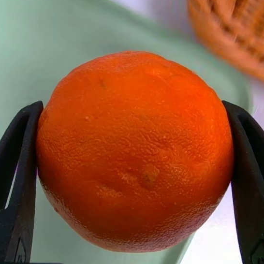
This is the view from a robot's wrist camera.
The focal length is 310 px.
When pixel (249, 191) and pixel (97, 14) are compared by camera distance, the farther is pixel (97, 14).
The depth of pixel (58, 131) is 95 mm.
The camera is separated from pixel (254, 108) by 239 mm.
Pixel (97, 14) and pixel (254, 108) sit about 135 mm from each other.
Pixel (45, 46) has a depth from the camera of 223 mm.
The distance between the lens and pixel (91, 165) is 89 mm.
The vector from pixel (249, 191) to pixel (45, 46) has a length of 179 mm.
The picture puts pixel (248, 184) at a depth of 96 mm.
